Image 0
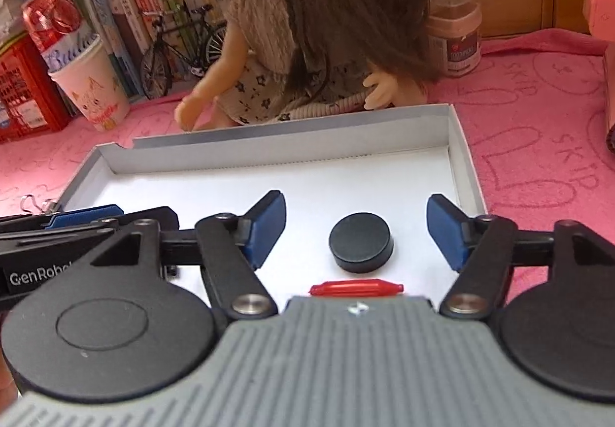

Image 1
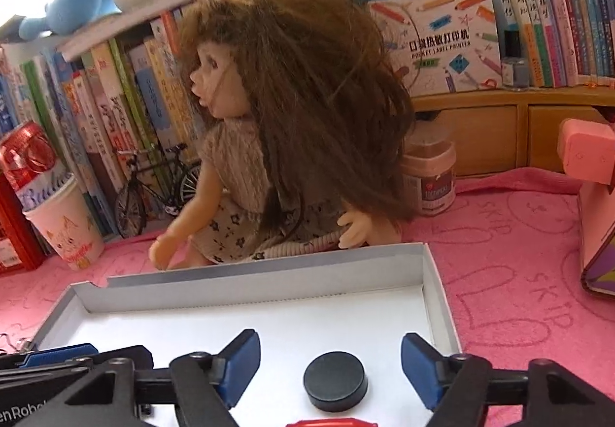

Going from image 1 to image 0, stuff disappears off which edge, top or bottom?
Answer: top
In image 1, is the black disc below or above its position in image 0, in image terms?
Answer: below
